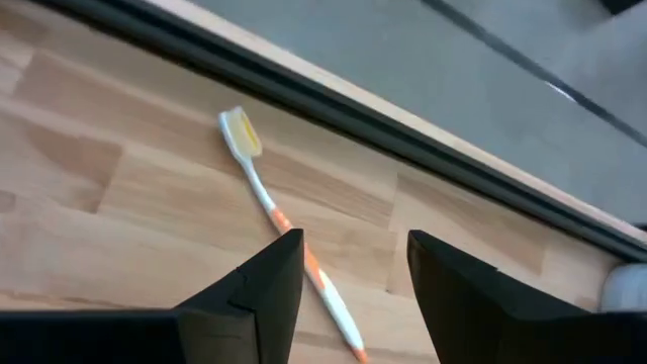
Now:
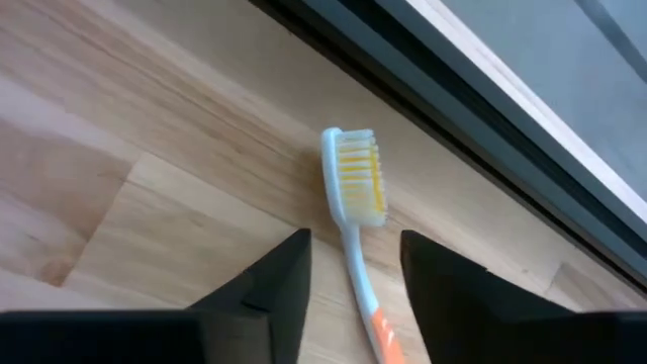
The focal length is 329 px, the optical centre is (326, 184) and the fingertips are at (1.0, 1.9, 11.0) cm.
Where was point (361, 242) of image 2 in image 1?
[254, 169]
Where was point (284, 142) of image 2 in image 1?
[200, 125]
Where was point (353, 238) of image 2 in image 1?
[250, 169]
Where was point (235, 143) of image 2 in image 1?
[173, 129]
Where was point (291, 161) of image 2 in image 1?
[206, 134]
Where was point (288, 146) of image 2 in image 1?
[202, 127]
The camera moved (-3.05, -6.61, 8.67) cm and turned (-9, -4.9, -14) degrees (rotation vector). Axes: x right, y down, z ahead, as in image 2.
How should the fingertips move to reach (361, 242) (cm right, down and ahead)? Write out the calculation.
Same point in image 1: (254, 169)
Lens distortion: small
Without the rotation = (254, 169) rotated by (9, 4.9, 14) degrees = (294, 104)
Disparity in y = 104 − 242 = -138 px
Pixels from centre = 104 − 184 = -80 px
Depth = (focal length × move down − pixels from centre × move ahead) ÷ disparity = (329 × (-6.61) − (-80) × 8.67) ÷ (-138) = (-2174.69 − (-693.6)) ÷ (-138) = -1481.09 ÷ (-138) = 10.7 cm
Right of the camera = (x − centre x) × depth ÷ focal length = (361 − 326) × 10.7 ÷ 329 = 1.1 cm
Down from the camera = (y − centre y) × depth ÷ focal length = (242 − 184) × 10.7 ÷ 329 = 1.9 cm
Offset = (right, down, depth) − fingertips = (1.1, 1.9, 10.7) − (1.0, 1.9, 11.0) = (0.1, 0.0, -0.3) cm
If I closed now, would that point be between the fingertips? yes
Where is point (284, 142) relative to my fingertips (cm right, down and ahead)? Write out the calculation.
Same point in image 1: (200, 125)
Lens distortion: small
Without the rotation = (200, 125) rotated by (9, 4.9, 14) degrees = (250, 46)
Disparity in y = 46 − 142 = -96 px
Pixels from centre = 46 − 184 = -138 px
Depth = (focal length × move down − pixels from centre × move ahead) ÷ disparity = (329 × (-6.61) − (-138) × 8.67) ÷ (-96) = (-2174.69 − (-1196.46)) ÷ (-96) = -978.23 ÷ (-96) = 10.2 cm
Right of the camera = (x − centre x) × depth ÷ focal length = (284 − 326) × 10.2 ÷ 329 = -1.3 cm
Down from the camera = (y − centre y) × depth ÷ focal length = (142 − 184) × 10.2 ÷ 329 = -1.3 cm
Offset = (right, down, depth) − fingertips = (-1.3, -1.3, 10.2) − (1.0, 1.9, 11.0) = (-2.3, -3.2, -0.8) cm
If I closed now, would that point be between the fingertips? no
